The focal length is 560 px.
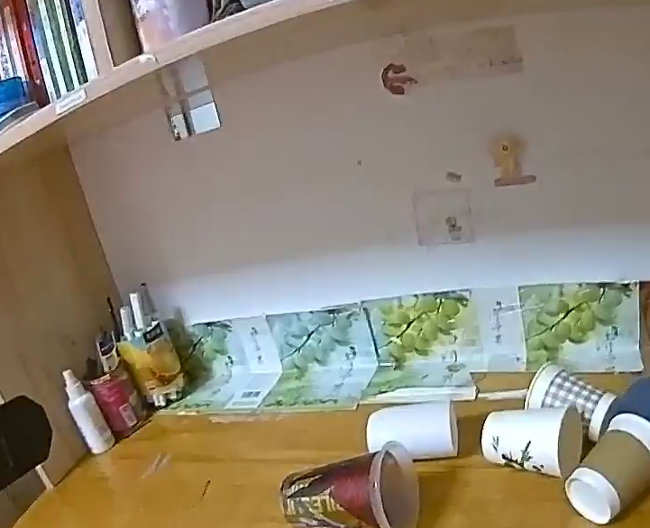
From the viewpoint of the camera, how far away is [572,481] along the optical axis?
1.330 ft

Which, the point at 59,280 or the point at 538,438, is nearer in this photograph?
the point at 538,438

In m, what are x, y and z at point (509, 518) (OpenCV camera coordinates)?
(0.163, 0.221, 0.434)

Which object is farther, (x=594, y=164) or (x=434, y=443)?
(x=594, y=164)

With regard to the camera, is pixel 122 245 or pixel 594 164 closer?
pixel 594 164

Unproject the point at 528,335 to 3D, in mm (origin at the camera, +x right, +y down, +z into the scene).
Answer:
(262, 86, 680)

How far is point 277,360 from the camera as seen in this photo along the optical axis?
83.2cm

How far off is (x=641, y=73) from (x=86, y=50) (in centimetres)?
60.8

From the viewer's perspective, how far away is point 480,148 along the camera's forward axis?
2.060ft

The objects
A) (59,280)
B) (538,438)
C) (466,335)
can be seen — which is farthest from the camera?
(59,280)

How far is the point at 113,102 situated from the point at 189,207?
0.276 meters

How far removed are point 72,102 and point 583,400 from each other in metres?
0.549

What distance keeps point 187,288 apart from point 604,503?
0.657 metres

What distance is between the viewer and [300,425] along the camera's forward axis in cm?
67.8

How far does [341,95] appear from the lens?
2.180ft

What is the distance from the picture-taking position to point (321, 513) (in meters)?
0.453

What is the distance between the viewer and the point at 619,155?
568 mm

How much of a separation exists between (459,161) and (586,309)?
0.241m

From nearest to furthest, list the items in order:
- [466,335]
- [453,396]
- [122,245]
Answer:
[453,396], [466,335], [122,245]

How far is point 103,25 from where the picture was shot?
0.406m

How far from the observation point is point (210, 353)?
87.4cm

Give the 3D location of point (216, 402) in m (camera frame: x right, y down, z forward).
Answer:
(-0.163, 0.201, 0.801)

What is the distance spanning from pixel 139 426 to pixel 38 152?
1.473ft
